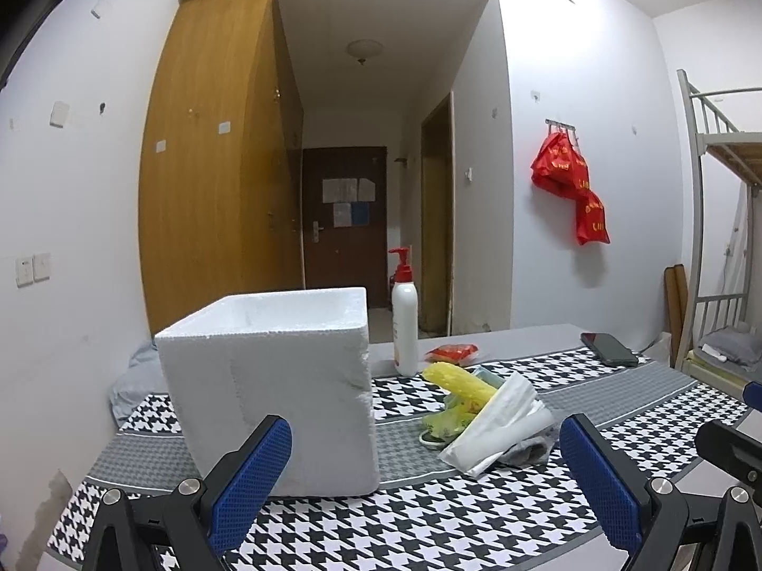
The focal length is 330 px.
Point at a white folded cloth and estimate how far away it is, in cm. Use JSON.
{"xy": [496, 423], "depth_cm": 32.0}
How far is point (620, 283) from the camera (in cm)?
175.3
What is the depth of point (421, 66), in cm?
228.5
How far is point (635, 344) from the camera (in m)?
1.93
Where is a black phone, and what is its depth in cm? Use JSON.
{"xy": [610, 348], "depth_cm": 57.2}
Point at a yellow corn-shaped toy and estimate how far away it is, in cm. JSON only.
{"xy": [463, 383], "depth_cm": 33.8}
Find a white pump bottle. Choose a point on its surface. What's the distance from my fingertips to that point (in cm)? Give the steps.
Where the fingertips would meet: pixel (424, 406), depth ≈ 13.1 cm
White pump bottle: pixel (404, 325), depth ≈ 48.9 cm
Ahead = object depth - fingertip depth = 48.9 - 13.1 = 35.8 cm
Right of the fingertips ≈ -3.0 cm
Down from the fingertips ≈ -3.1 cm
Total distance = √(ahead² + right² + down²) = √(35.8² + (-3.0)² + (-3.1)²) = 36.1 cm
